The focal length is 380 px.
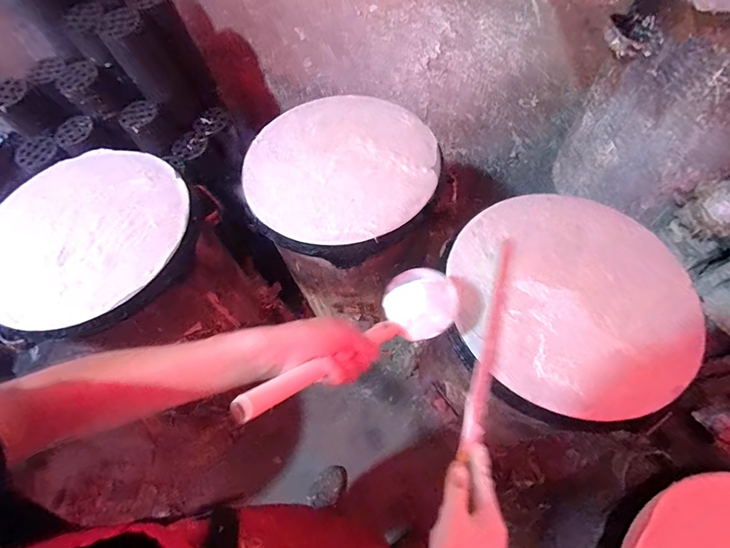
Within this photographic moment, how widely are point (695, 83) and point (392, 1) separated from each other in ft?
2.295

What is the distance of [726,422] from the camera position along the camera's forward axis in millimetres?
800

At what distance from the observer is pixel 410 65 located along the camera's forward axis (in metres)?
1.092

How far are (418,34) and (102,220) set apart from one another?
89.5 cm

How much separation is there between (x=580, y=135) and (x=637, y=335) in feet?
1.918

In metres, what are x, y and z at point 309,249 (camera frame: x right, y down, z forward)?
(-0.096, -0.043, 0.657)

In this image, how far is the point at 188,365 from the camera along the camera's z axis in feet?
1.121

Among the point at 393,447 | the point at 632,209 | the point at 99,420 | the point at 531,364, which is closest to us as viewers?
the point at 99,420

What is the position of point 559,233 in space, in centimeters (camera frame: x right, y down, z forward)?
(32.4, -6.7, 63.0)

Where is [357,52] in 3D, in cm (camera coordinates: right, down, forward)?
(-2.1, -64.5, 109.8)

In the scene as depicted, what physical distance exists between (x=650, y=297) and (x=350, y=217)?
1.577ft

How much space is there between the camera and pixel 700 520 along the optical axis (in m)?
0.430

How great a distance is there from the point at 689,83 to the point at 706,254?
37.7cm

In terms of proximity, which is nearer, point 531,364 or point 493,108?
point 531,364

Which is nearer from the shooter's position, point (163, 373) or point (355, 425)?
point (163, 373)

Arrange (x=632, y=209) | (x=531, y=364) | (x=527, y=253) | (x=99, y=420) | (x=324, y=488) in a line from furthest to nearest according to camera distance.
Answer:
1. (x=324, y=488)
2. (x=632, y=209)
3. (x=527, y=253)
4. (x=531, y=364)
5. (x=99, y=420)

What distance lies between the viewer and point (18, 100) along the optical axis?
89.5 centimetres

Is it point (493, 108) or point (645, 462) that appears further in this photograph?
point (493, 108)

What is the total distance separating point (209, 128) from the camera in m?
1.021

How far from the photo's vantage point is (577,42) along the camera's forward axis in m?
0.974

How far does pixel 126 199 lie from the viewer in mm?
694

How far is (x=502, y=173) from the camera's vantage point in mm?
1362

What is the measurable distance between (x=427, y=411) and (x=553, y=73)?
3.559 ft
